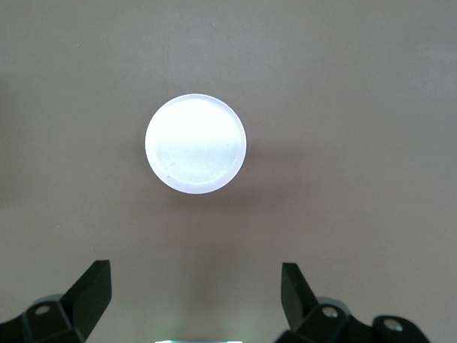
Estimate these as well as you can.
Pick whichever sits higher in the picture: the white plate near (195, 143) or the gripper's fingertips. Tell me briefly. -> In the picture, the white plate near (195, 143) appears higher than the gripper's fingertips.
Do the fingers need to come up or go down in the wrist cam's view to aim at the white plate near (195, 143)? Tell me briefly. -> In the picture, up.
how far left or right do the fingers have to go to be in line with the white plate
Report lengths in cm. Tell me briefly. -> Just about 2.8 cm left.
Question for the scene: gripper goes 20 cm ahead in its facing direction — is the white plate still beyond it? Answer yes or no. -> yes
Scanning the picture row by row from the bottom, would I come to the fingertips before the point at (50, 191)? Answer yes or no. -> Yes.
